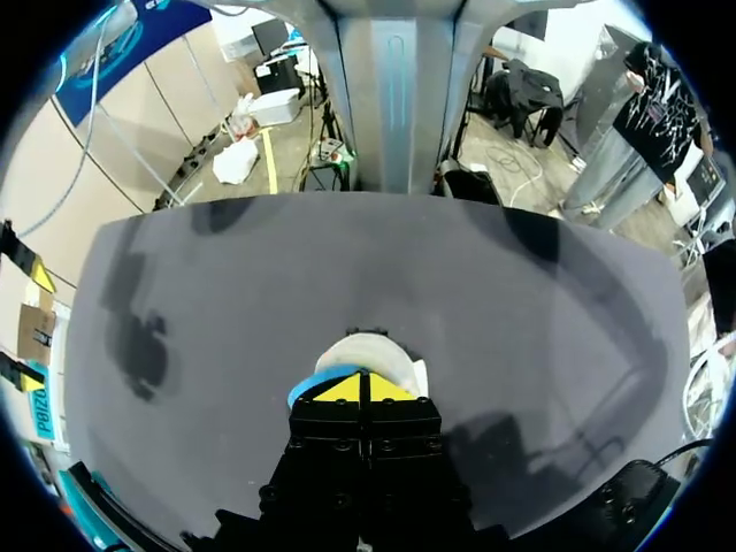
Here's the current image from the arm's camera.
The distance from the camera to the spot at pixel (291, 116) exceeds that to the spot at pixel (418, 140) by 46.5 inches.
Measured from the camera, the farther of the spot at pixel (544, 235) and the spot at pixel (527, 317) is the spot at pixel (544, 235).
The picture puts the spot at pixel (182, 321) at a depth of 9.8 inches.
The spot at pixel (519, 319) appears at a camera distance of 8.7 inches.
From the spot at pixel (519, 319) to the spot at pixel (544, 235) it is 5.2 inches.
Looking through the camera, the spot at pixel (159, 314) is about 10.0 inches away.
